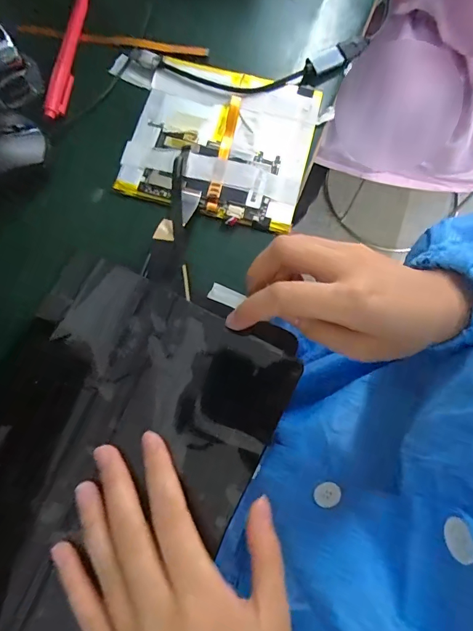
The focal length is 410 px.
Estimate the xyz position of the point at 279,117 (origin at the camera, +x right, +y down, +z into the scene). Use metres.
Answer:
(0.033, -0.149, 0.305)

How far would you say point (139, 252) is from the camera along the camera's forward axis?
0.289 m

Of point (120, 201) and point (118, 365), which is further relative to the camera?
point (120, 201)

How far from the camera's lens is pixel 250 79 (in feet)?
1.027

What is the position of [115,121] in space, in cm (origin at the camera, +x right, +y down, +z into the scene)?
(-9.2, -14.7, 30.7)

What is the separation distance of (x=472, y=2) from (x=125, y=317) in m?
0.447

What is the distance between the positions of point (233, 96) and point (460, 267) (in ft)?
0.672

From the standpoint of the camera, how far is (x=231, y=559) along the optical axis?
24.1 cm

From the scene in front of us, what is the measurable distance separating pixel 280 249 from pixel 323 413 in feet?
0.620

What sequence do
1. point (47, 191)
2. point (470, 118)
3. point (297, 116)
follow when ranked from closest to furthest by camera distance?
point (47, 191) → point (297, 116) → point (470, 118)

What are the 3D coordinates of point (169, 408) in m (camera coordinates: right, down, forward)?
(-0.038, 0.052, 0.229)

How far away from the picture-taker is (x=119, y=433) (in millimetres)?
219

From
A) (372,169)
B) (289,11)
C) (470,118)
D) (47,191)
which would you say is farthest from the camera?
(372,169)

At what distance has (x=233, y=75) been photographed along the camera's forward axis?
31.7 centimetres

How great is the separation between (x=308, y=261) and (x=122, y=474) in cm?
14.7

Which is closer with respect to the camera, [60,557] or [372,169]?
[60,557]

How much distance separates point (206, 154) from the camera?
0.971ft

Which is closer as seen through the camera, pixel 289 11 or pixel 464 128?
pixel 289 11

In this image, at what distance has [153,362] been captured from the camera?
233mm

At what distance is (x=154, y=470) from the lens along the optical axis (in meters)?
0.205

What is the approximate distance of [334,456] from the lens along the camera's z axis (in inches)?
12.58

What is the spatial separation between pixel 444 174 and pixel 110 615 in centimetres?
81.9

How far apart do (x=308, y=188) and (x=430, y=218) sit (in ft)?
1.234
